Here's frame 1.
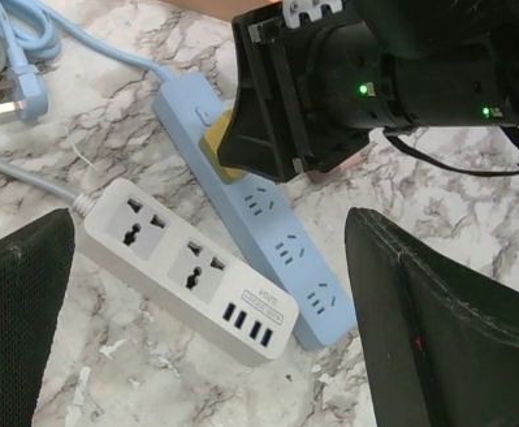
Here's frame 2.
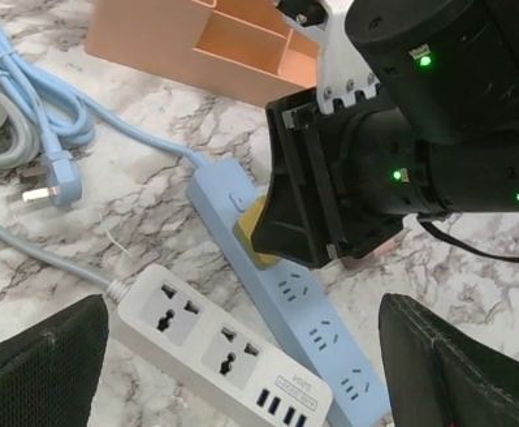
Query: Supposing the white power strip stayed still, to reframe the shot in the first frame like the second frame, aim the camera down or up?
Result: up
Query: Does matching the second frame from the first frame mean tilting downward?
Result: no
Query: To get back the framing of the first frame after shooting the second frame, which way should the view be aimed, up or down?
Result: down
